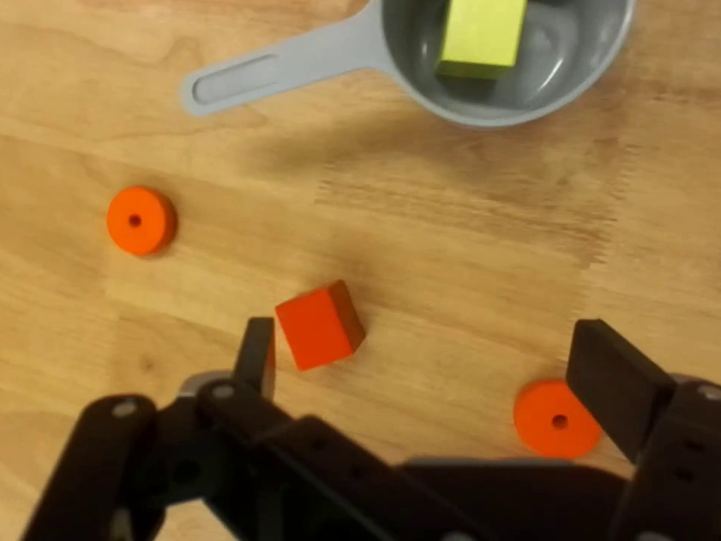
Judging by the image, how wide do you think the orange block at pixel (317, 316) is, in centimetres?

3.5 cm.

